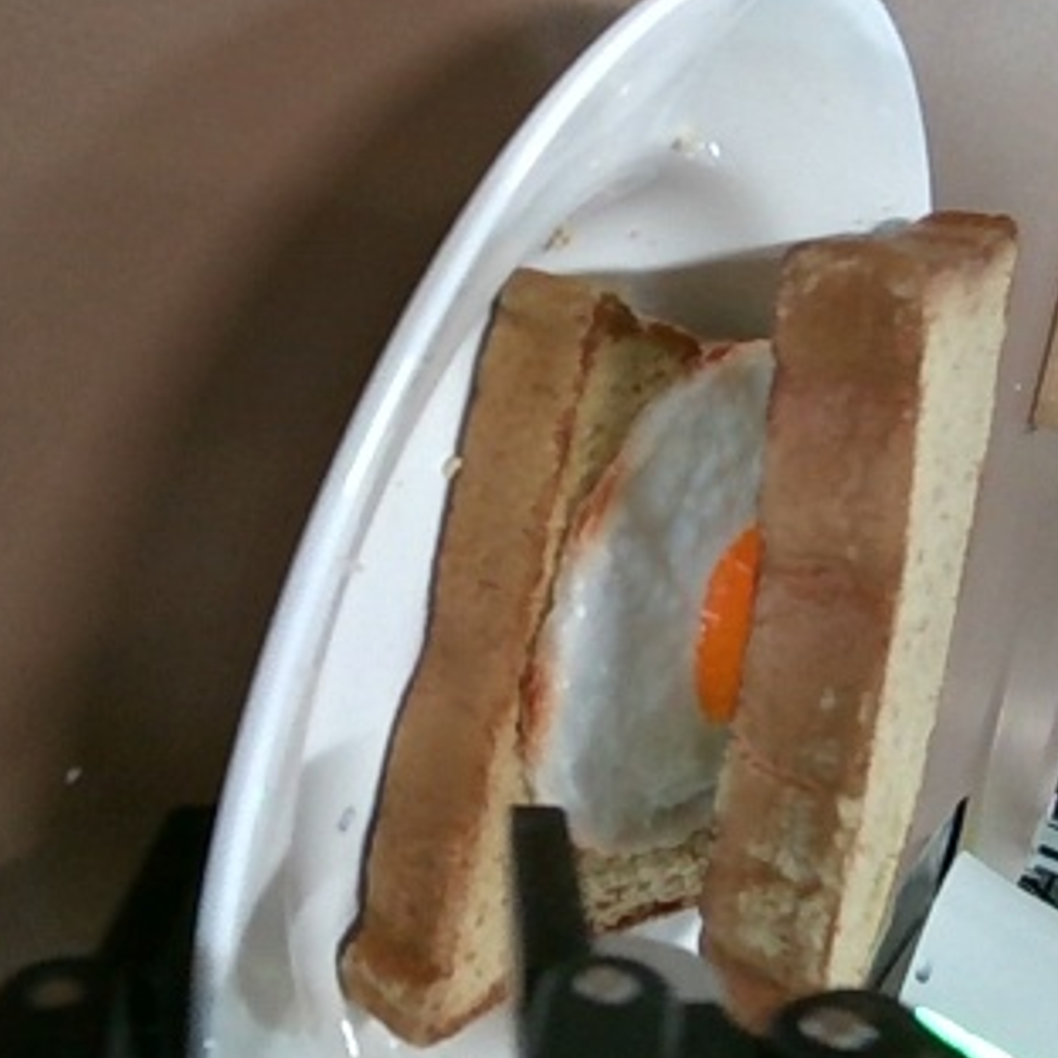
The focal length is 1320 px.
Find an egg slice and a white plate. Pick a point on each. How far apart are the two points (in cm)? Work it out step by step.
Egg slice: at (625, 751), depth ~ 19.5 cm
White plate: at (737, 123), depth ~ 20.2 cm
Gap across the image ~ 9.6 cm
Depth gap = 20.2 - 19.5 = 0.7 cm
Distance = sqrt(gap across the image**2 + depth gap**2) = sqrt(9.6**2 + 0.7**2) = 9.6 cm
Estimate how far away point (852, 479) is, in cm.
15.8
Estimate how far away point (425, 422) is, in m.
0.17
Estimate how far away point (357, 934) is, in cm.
18.7
